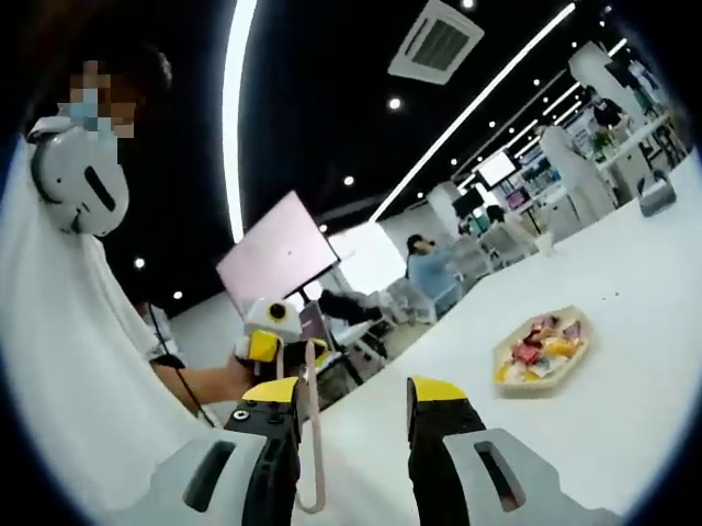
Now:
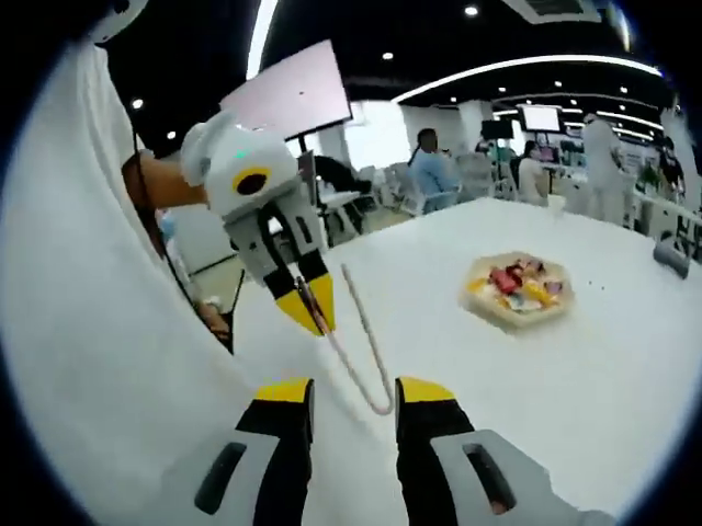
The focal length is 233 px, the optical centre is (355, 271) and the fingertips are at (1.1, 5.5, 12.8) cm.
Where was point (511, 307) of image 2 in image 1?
[539, 375]
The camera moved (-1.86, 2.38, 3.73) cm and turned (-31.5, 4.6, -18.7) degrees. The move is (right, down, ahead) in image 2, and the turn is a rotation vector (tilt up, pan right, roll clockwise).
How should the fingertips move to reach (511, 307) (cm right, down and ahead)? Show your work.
In image 1: (539, 375)
Lens distortion: too large to triangulate
Estimated depth: about 28.4 cm
Right of the camera: about 23.1 cm
Down from the camera: about 5.3 cm
From the fingertips = (right, down, depth) - fingertips = (23.1, 5.3, 28.4) - (1.1, 5.5, 12.8) = (22.0, -0.2, 15.6) cm
Is that point where the fingertips would close? no
